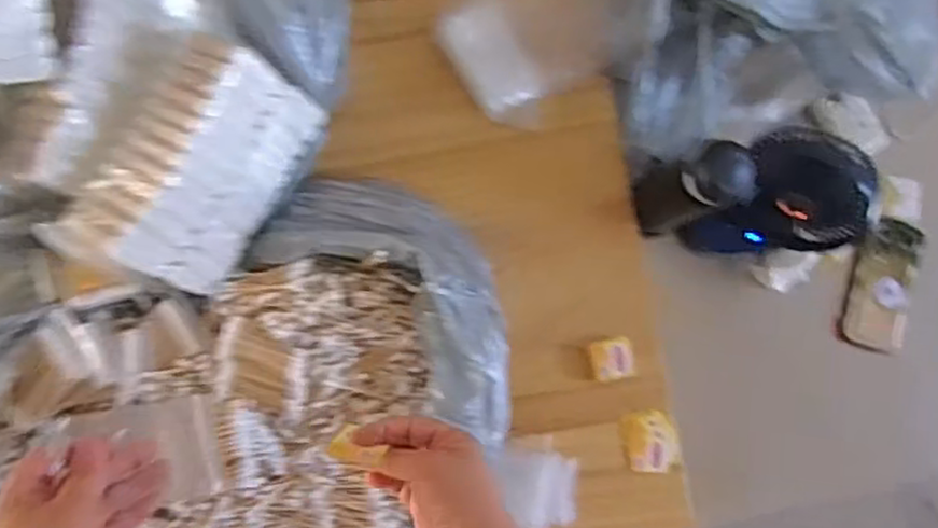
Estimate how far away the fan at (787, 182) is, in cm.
87.9
